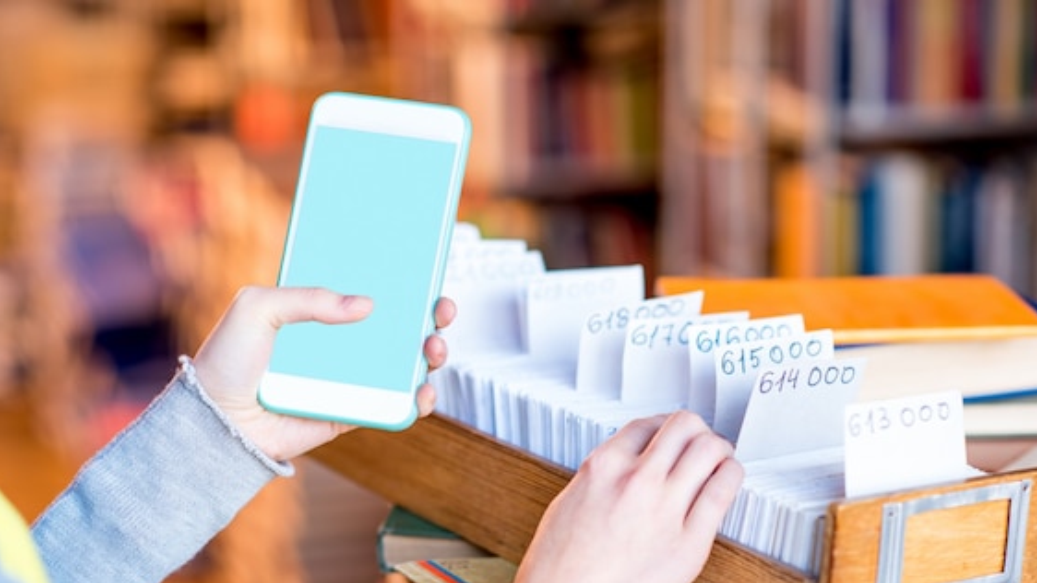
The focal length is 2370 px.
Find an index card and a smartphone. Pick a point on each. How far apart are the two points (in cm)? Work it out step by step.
Index card: at (798, 408), depth ≈ 93.7 cm
Smartphone: at (369, 251), depth ≈ 102.5 cm
Gap across the image ≈ 18.6 cm
Depth gap = 102.5 − 93.7 = 8.8 cm
Straight-line distance = √(gap across the image² + depth gap²) = √(18.6² + 8.8²) = 20.6 cm
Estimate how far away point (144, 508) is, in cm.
98.2
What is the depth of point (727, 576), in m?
0.908
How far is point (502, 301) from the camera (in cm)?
109.4
